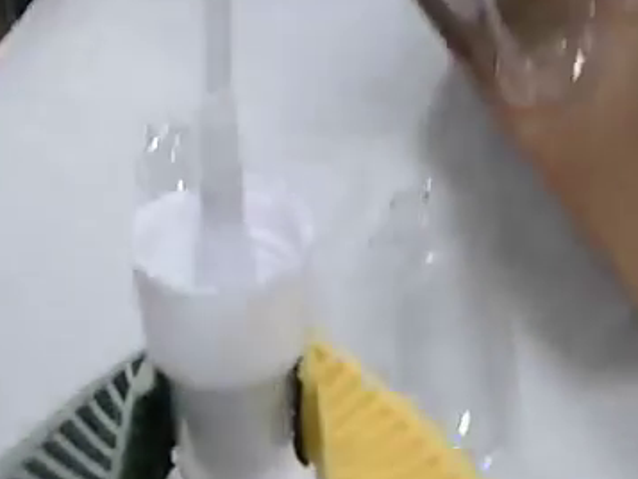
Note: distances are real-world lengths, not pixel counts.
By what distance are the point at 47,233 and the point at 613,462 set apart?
306 millimetres

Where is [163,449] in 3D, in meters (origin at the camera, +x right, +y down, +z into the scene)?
(-0.023, 0.031, 0.119)

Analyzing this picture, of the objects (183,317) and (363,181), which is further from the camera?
(363,181)

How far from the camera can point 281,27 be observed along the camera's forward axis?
0.40 metres

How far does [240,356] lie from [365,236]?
0.738 ft

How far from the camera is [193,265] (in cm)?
11.1

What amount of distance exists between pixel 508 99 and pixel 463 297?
0.08m

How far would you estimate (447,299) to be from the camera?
310 millimetres

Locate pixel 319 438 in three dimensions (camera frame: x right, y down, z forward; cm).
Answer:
(0.0, 2.8, 11.6)

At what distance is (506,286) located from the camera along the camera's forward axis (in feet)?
0.99

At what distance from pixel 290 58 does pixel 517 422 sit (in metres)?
0.20

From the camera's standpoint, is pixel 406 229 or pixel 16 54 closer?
pixel 406 229

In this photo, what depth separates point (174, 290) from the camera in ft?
0.36

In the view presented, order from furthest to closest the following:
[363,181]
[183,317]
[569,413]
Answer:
[363,181] → [569,413] → [183,317]

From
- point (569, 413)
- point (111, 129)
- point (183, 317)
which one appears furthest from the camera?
point (111, 129)

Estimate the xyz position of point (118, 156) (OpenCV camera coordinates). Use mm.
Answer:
(-108, -45, 428)

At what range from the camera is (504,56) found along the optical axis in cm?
29.4

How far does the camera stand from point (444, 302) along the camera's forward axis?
12.23 inches

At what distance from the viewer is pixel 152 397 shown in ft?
0.38

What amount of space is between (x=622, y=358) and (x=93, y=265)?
256 mm

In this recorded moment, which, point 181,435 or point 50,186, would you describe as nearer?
point 181,435

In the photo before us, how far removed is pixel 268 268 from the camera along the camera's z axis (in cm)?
11.1

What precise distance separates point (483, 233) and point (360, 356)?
2.64 inches
